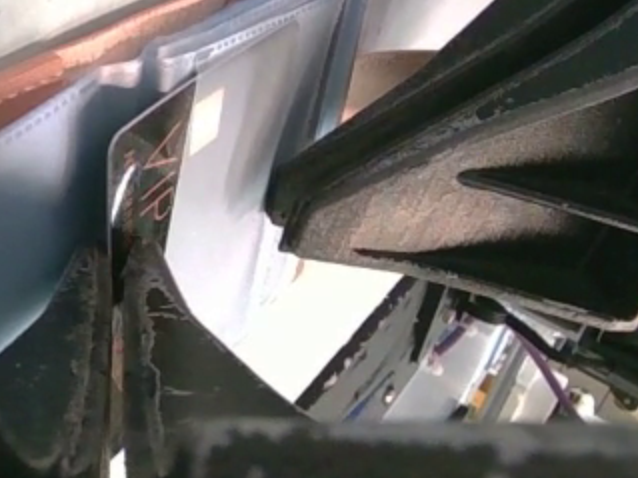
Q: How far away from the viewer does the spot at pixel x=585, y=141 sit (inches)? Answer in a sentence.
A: In camera coordinates, the spot at pixel x=585, y=141 has a depth of 7.6 inches.
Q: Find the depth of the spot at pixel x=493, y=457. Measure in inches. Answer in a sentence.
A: The depth of the spot at pixel x=493, y=457 is 1.4 inches.
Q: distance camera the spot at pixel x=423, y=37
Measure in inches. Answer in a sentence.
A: The camera sees the spot at pixel x=423, y=37 at a depth of 10.8 inches.
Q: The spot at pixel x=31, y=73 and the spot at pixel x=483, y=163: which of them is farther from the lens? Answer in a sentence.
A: Looking at the spot at pixel x=31, y=73 and the spot at pixel x=483, y=163, the one further back is the spot at pixel x=483, y=163.
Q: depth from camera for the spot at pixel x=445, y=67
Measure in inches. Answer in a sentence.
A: Looking through the camera, the spot at pixel x=445, y=67 is about 7.5 inches away.
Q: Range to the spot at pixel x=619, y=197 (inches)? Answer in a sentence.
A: In this image, the depth of the spot at pixel x=619, y=197 is roughly 8.0 inches.
